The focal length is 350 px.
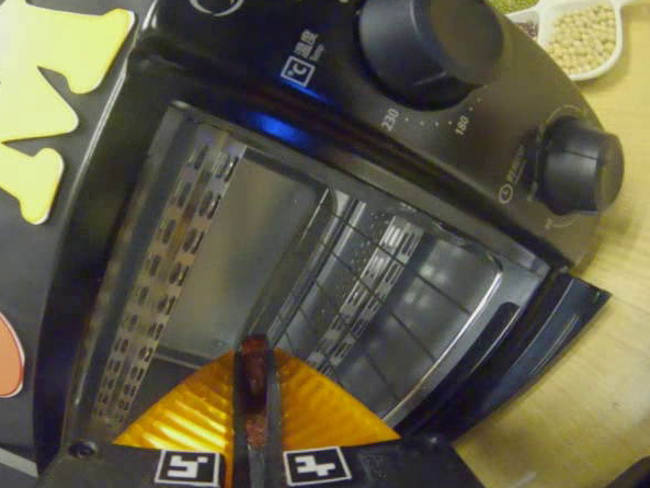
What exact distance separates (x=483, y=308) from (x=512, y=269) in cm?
2.4

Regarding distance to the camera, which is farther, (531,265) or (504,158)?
(531,265)

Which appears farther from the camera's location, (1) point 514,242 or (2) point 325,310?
(2) point 325,310

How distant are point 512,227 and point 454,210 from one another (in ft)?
0.078

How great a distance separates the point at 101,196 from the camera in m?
0.068

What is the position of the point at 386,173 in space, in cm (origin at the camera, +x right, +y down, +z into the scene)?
(1.6, -2.1, 9.0)

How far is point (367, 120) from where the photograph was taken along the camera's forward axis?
7.4 centimetres

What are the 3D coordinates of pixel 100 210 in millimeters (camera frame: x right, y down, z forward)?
(-51, -8, 69)

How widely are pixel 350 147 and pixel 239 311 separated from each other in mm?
287

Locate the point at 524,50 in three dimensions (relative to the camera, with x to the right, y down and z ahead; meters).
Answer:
(0.064, -0.061, 0.076)

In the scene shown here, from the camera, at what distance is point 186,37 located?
0.055 metres

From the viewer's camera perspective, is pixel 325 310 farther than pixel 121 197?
Yes

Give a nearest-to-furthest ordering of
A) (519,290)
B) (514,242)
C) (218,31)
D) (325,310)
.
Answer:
(218,31), (514,242), (519,290), (325,310)

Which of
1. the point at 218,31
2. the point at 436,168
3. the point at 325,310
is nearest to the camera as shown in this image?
the point at 218,31

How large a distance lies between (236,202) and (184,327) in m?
0.152

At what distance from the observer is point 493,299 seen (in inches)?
5.68

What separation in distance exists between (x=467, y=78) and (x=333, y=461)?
0.332 feet

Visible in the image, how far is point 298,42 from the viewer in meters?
0.062

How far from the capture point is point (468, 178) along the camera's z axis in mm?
87

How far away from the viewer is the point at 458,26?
58 mm

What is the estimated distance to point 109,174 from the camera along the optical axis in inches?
2.62

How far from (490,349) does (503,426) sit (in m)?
0.055

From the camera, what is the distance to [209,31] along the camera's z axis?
0.056 m
